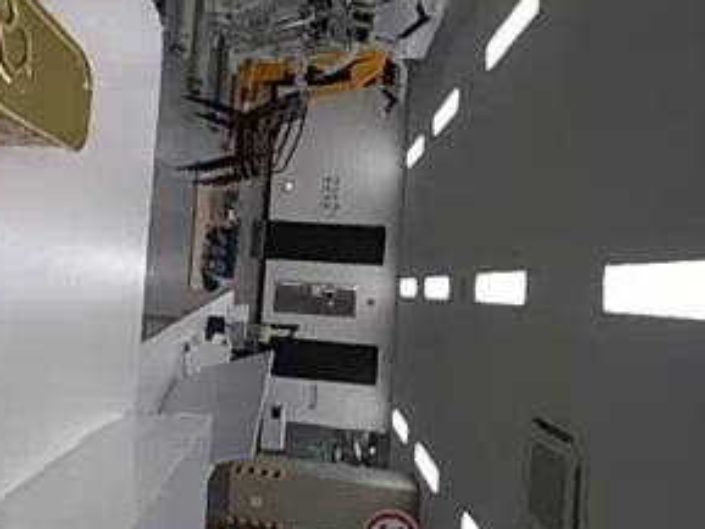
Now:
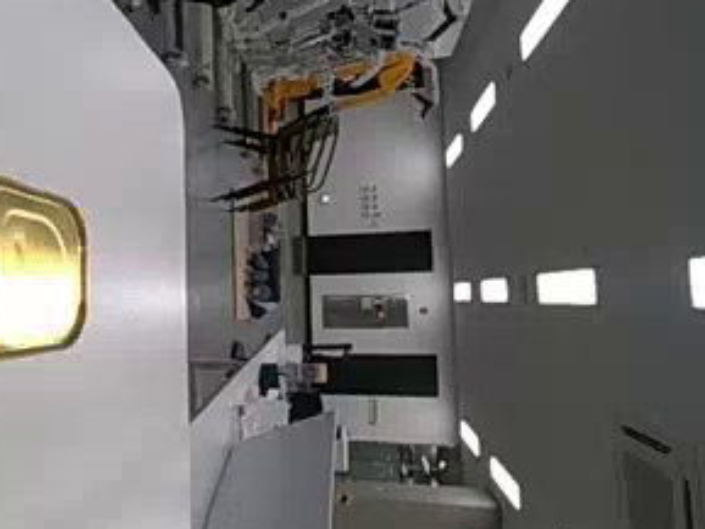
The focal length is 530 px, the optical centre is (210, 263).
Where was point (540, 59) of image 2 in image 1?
[502, 71]
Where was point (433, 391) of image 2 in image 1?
[371, 380]
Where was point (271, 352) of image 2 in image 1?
[221, 306]
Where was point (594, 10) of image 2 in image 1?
[554, 30]
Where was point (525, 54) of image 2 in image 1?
[489, 65]
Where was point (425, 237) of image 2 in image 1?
[380, 232]
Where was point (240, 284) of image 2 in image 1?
[197, 254]
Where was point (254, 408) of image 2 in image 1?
[199, 348]
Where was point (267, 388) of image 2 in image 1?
[213, 333]
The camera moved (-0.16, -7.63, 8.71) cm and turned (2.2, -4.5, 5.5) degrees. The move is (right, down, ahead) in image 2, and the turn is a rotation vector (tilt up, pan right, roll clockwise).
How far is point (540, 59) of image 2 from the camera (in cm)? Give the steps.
Match in image 1: (502, 71)
Lens distortion: small
Without the rotation = (502, 71) rotated by (-2.2, 4.5, -5.5) degrees = (534, 56)
Shift in x = 534 - 540 = -6 px, too small to triangulate
Depth by eye ≈ 505.4 cm
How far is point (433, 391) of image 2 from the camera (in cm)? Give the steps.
Match in image 1: (371, 380)
Lens distortion: small
Without the rotation = (371, 380) rotated by (-2.2, 4.5, -5.5) degrees = (431, 387)
Shift in y = 387 - 391 = -4 px, too small to triangulate
Depth by eye ≈ 895.7 cm
